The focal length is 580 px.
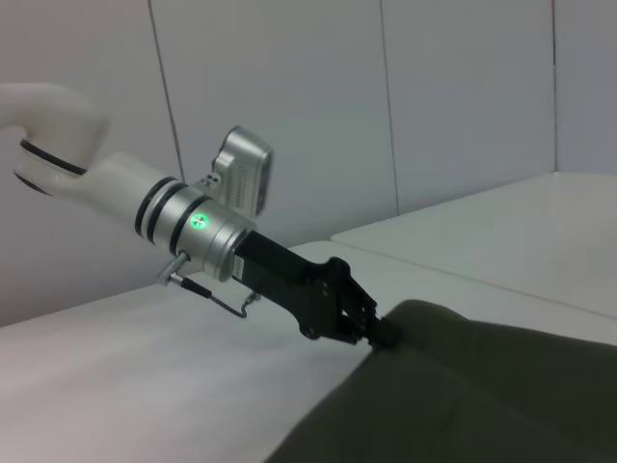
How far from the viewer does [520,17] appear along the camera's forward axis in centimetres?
116.2

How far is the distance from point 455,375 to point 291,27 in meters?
0.69

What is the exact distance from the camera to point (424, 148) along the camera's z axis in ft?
3.67

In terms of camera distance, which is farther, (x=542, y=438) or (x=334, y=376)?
(x=334, y=376)

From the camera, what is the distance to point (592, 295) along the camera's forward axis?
61.0cm

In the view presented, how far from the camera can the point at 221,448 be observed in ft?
1.39

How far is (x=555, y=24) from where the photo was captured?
47.07 inches

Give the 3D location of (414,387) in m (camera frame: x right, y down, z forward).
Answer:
(0.072, 0.112, 0.427)

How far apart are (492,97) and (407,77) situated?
0.693 ft

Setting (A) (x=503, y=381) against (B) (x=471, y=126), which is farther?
(B) (x=471, y=126)

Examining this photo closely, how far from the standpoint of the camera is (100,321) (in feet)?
2.38

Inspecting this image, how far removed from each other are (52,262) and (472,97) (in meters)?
0.81

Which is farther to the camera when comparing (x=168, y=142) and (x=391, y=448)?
(x=168, y=142)

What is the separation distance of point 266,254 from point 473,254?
16.37 inches

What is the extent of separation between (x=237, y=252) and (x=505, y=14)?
2.980ft

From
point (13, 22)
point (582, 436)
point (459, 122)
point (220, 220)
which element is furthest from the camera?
point (459, 122)

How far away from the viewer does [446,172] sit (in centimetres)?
115.7

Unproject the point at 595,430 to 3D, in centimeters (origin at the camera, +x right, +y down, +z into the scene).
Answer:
(17.2, 12.1, 36.1)

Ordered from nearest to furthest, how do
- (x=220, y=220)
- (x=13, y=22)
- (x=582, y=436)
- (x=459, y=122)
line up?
1. (x=582, y=436)
2. (x=220, y=220)
3. (x=13, y=22)
4. (x=459, y=122)

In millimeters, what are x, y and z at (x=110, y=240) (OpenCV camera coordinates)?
(-303, 12, 871)

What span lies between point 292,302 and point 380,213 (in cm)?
65.3

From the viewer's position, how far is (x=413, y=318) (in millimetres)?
494

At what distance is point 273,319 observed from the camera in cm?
65.8
